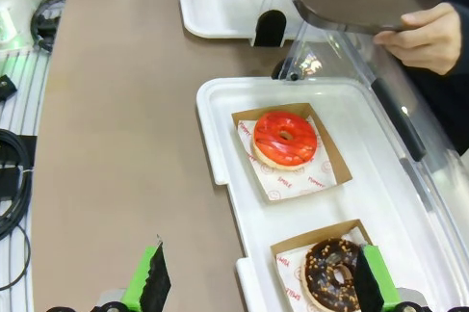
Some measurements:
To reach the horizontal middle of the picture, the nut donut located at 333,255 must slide left.
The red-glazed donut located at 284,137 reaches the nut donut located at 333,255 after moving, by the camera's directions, 5 cm to the right, 14 cm down and 9 cm back.
